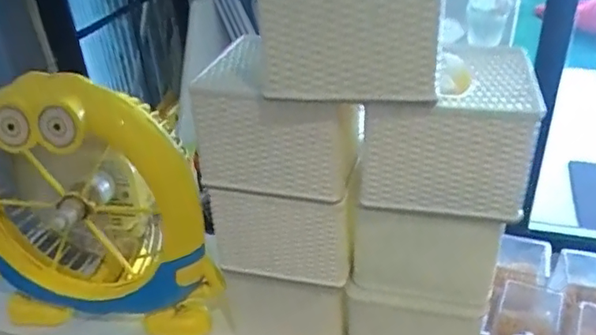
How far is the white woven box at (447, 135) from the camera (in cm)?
42.8
